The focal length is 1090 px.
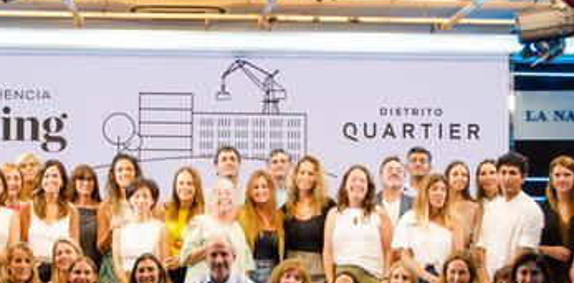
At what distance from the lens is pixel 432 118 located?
355 inches

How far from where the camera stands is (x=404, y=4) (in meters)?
10.4

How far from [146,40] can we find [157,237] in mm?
2872

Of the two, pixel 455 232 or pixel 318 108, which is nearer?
pixel 455 232

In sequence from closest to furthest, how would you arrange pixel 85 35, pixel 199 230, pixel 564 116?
pixel 199 230 < pixel 85 35 < pixel 564 116

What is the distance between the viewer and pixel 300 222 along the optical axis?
644 cm

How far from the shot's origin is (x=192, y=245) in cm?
623

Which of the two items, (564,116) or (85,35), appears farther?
(564,116)

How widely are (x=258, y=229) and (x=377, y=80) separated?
2978mm

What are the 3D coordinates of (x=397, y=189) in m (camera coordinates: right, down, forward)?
(0.69, 0.30, 6.86)

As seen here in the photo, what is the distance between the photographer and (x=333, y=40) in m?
8.98

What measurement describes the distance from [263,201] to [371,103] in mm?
2906

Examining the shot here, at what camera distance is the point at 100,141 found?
29.1 feet

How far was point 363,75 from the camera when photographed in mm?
9052

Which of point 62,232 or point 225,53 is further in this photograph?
point 225,53

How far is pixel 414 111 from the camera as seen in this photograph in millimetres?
9031

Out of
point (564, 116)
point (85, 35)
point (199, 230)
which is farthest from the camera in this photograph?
point (564, 116)

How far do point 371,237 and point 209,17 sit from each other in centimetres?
482

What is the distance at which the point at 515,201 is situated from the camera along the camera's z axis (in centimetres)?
640

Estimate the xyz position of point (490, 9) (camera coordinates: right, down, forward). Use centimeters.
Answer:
(195, -127, 1065)

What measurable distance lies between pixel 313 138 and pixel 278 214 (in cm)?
268

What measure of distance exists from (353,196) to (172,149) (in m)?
2.85

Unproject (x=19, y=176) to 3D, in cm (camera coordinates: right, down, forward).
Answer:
(-167, 22, 669)
